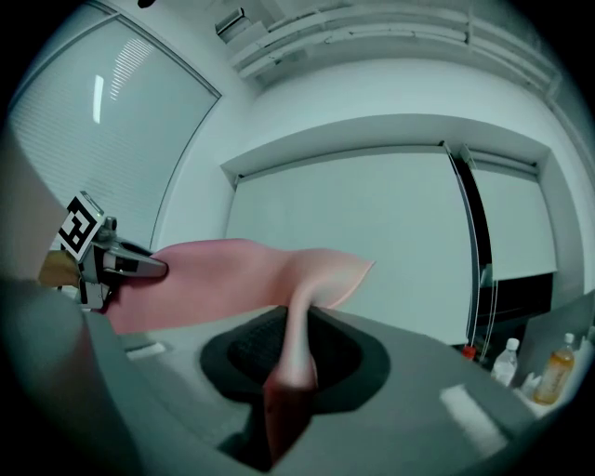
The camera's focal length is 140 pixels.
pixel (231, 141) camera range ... 91.3 cm
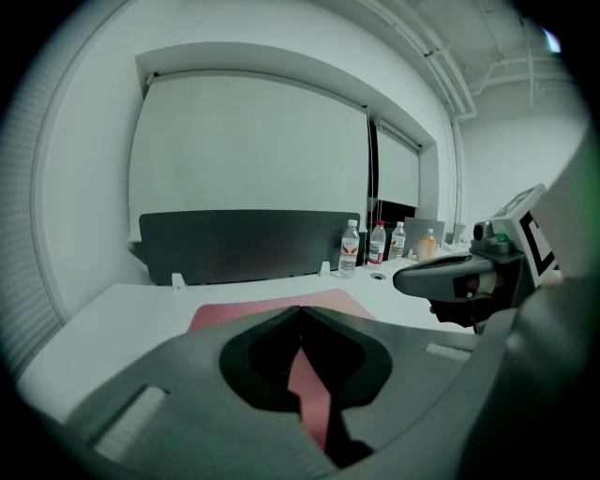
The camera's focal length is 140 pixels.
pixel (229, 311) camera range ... 32.0 cm
